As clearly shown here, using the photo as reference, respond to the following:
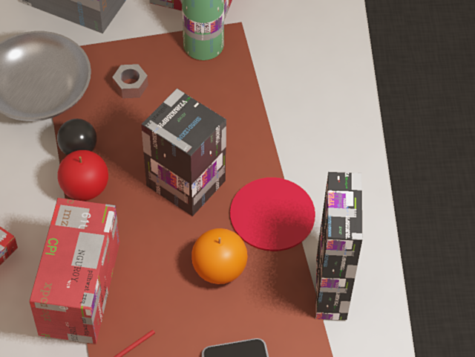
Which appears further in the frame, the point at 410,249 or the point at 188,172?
the point at 410,249

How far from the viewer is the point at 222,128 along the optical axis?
1.40 m

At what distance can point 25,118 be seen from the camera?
1.50 m

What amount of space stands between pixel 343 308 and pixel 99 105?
42.3cm

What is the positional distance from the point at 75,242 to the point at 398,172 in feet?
4.17

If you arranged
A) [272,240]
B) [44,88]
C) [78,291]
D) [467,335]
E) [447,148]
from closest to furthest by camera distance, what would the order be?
[78,291] → [272,240] → [44,88] → [467,335] → [447,148]

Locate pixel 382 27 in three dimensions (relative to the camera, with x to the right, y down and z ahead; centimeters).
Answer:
(32.4, -33.7, 272.6)

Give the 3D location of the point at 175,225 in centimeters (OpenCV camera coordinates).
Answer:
(-7.4, 5.6, 146.0)

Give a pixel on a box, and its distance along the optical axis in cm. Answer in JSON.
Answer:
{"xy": [76, 271], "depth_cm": 132.8}

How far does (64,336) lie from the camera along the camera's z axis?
1367 mm

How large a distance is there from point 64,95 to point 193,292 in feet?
1.08

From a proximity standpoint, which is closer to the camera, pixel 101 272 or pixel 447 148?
pixel 101 272

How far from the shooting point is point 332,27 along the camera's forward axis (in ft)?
5.38

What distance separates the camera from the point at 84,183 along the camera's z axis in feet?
4.71

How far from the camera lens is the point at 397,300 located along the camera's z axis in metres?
1.41

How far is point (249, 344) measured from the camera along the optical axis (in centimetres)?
136.5

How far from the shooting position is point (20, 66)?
1.58 metres

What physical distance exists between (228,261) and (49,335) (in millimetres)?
217
